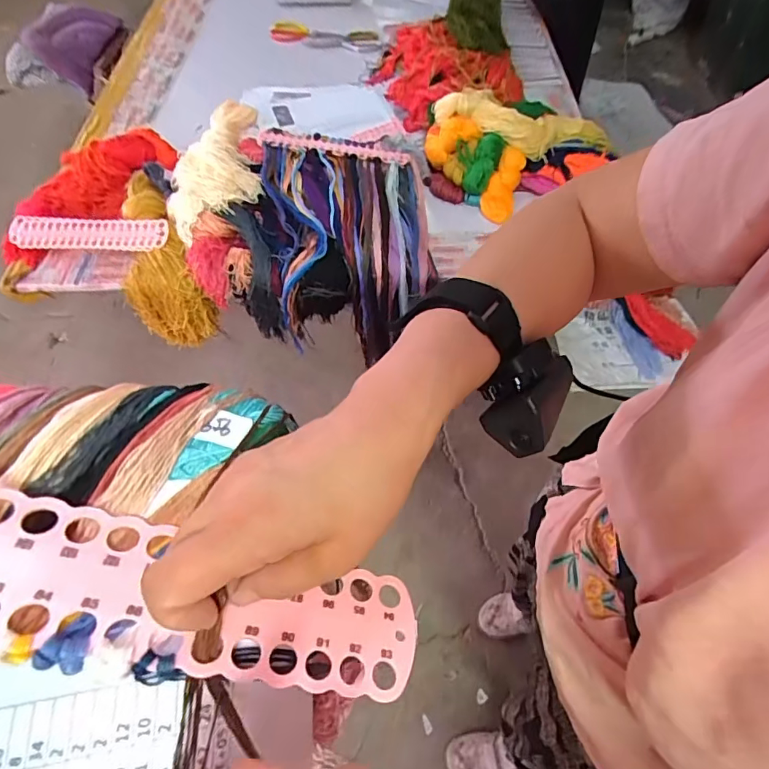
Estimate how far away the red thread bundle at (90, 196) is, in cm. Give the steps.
Edges: (9, 263), (153, 129)
Physical size ≈ 37.8 cm
Size in the image = sqrt((153 - 9)^2 + (263 - 129)^2) = 197 px
Focal length ≈ 480 px
Depth = focal length * physical size / size in the image = 480 * 37.8 / 197 = 92.1 cm
